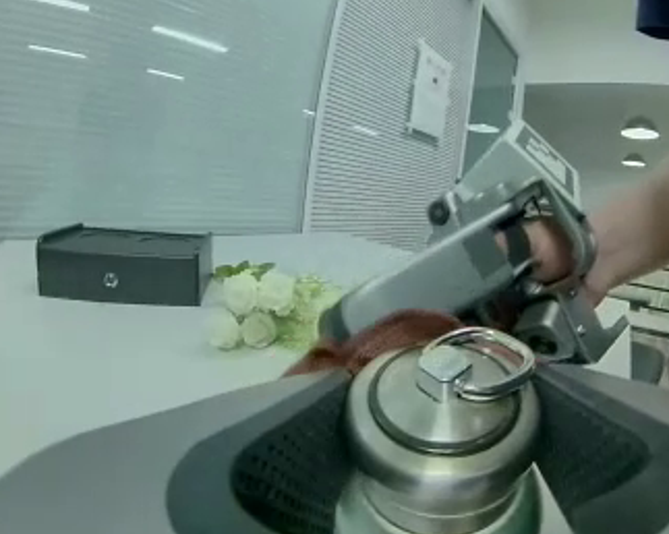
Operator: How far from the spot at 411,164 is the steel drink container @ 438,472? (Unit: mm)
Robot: 1521 mm
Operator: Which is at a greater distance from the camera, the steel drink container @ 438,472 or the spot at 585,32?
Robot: Farther: the spot at 585,32
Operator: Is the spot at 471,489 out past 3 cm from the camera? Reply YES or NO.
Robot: YES
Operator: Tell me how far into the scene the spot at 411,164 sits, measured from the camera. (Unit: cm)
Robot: Around 144.3 cm.
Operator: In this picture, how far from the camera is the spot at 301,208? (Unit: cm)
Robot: Maybe 112.7 cm.
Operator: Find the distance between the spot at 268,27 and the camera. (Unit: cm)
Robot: Depth: 84.8 cm.
